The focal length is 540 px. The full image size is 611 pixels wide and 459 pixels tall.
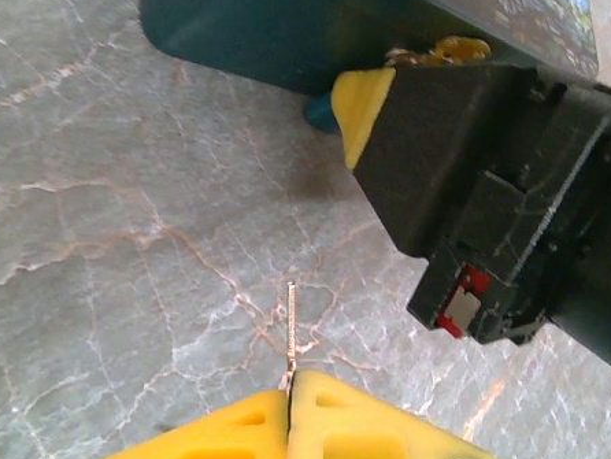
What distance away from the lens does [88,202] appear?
0.498 ft

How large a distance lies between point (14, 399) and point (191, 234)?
6.7cm

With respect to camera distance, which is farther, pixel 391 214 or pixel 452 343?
pixel 452 343

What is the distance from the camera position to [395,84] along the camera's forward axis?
6.54 inches

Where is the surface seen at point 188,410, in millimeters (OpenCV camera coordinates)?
(-35, 55, 164)

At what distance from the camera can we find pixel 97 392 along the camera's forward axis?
147 millimetres

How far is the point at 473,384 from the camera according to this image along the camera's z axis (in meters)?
0.261

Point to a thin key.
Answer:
(291, 333)

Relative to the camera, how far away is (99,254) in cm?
15.2

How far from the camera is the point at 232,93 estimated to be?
7.52 inches

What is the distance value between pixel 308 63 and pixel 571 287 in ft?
0.357

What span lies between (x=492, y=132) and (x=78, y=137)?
0.117 m

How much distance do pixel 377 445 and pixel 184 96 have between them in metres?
0.137

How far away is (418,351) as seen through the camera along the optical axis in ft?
0.781

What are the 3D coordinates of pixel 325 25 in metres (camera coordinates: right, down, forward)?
(0.006, -0.061, 0.158)

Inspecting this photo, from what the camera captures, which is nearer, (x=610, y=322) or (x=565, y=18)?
(x=610, y=322)

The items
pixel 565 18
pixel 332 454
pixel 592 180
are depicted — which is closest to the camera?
pixel 332 454

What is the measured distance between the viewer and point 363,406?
82 millimetres
